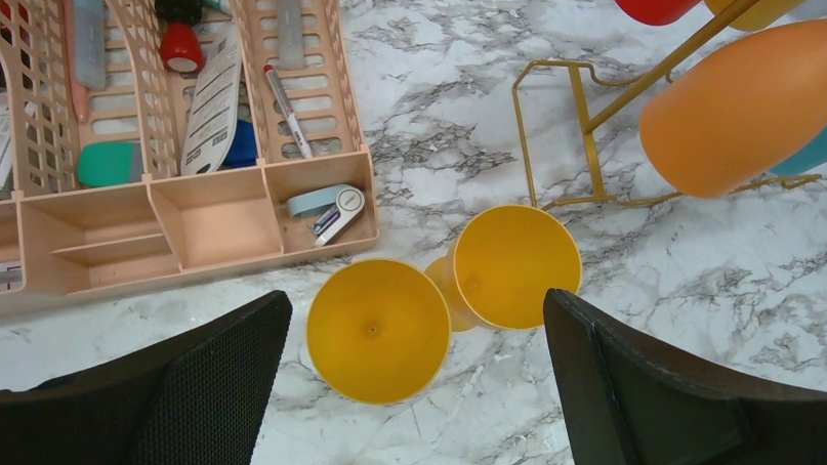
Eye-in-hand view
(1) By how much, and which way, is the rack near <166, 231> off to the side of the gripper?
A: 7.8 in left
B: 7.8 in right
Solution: A
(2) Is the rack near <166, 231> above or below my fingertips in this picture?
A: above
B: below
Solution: A
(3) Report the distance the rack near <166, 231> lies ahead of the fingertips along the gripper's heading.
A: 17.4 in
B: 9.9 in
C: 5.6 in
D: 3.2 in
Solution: C
